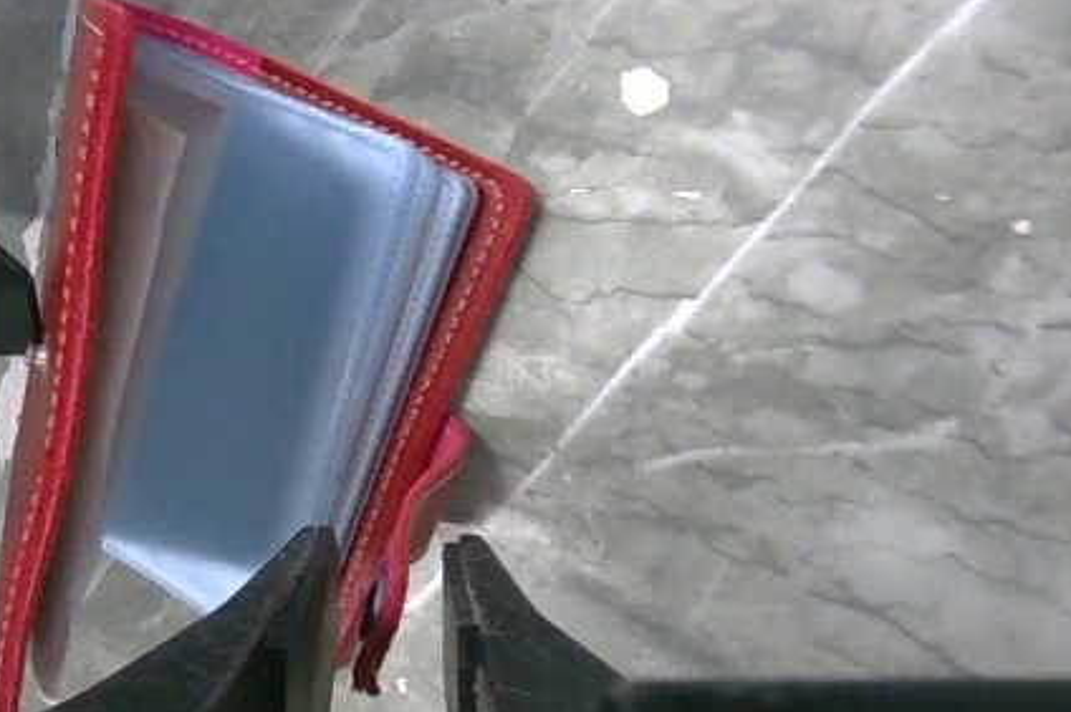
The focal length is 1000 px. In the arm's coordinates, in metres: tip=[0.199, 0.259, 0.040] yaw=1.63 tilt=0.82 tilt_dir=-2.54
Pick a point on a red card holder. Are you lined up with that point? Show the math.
Red card holder: pixel (428, 440)
Where the gripper would land if lowered vertically: (490, 499)
Gap right in the image ≈ -0.011 m
Gap up in the image ≈ 0.011 m
Image right, in the arm's axes = (cos(yaw), sin(yaw)) = (cos(1.63), sin(1.63)) = (-0.059, 0.998)
Image up, in the arm's axes = (-sin(yaw), cos(yaw)) = (-0.998, -0.059)
Move = gap right × image right + gap up × image up = -0.011 × (-0.059, 0.998) + 0.011 × (-0.998, -0.059) = (-0.010, -0.012) m
Goal = tip + move = (0.199, 0.259) + (-0.010, -0.012) = (0.189, 0.247) m
Distance to move = √((-0.010)² + (-0.012)²) = 0.016 m
Lined up (within 0.02 m)? 0.016 < 0.02, so yes
